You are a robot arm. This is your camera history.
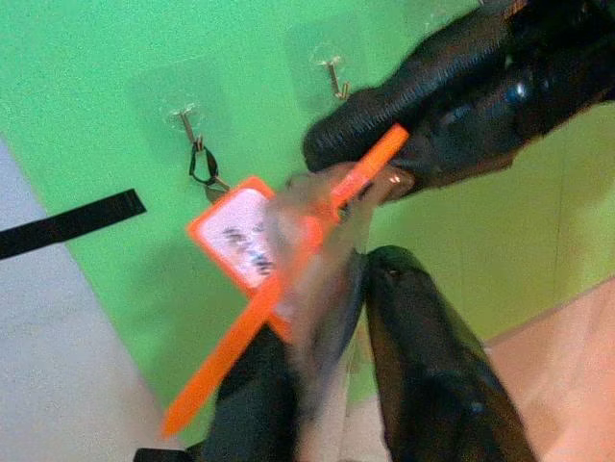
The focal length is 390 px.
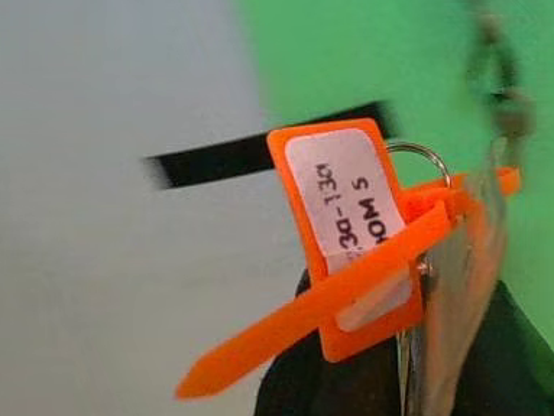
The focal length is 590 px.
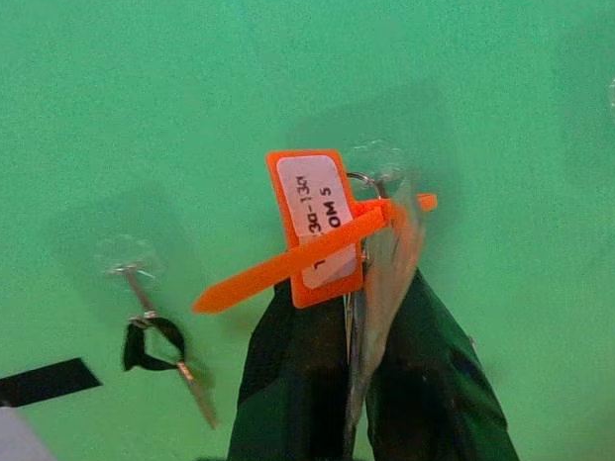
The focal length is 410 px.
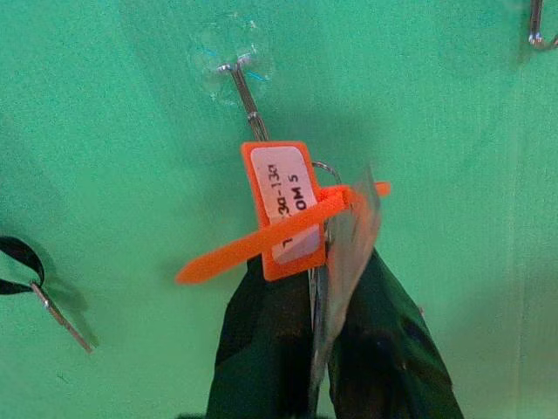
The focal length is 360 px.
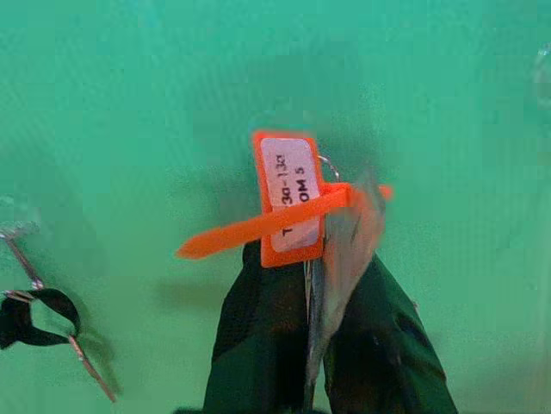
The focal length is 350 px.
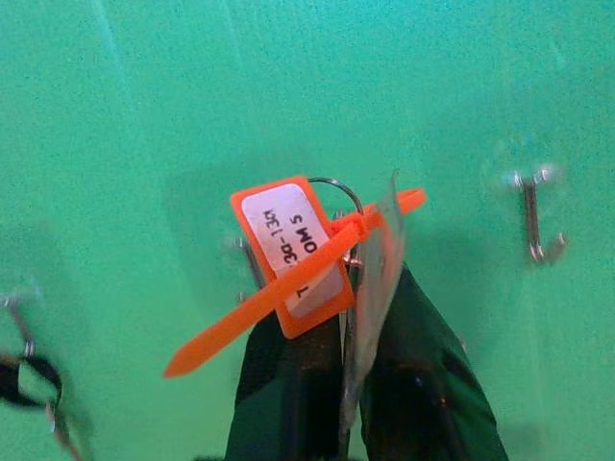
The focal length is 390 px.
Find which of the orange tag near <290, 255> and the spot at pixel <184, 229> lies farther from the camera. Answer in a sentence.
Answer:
Ranking the orange tag near <290, 255> and the spot at pixel <184, 229> by depth, the farther comes out as the spot at pixel <184, 229>.
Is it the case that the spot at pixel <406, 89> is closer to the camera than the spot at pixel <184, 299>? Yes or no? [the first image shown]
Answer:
Yes.
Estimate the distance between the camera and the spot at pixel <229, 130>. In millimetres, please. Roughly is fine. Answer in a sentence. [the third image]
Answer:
The distance between the camera and the spot at pixel <229, 130> comes out to 145 millimetres.
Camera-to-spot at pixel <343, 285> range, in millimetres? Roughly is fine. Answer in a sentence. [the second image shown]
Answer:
From the lens, the spot at pixel <343, 285> is about 73 millimetres away.
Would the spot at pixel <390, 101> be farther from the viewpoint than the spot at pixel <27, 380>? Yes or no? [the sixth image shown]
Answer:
No.
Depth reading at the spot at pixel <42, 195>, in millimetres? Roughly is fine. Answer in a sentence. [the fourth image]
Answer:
The distance between the lens and the spot at pixel <42, 195> is 133 millimetres.
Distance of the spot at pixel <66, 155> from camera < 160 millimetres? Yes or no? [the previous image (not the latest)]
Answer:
Yes.
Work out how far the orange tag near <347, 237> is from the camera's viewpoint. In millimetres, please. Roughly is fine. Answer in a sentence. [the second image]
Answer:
The z-distance from the camera to the orange tag near <347, 237> is 80 millimetres.
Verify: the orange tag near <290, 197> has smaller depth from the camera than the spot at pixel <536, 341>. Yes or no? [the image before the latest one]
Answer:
Yes.
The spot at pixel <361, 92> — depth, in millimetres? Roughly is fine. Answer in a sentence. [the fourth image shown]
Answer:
The z-distance from the camera to the spot at pixel <361, 92> is 121 millimetres.
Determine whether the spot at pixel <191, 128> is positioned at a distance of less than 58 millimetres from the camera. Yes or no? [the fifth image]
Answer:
No.
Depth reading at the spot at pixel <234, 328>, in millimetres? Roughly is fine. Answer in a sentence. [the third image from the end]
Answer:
Along the camera's viewing axis, the spot at pixel <234, 328> is 67 millimetres out.
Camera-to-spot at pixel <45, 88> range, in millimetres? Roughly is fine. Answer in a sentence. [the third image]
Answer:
Seen from the camera, the spot at pixel <45, 88> lies at a depth of 137 millimetres.
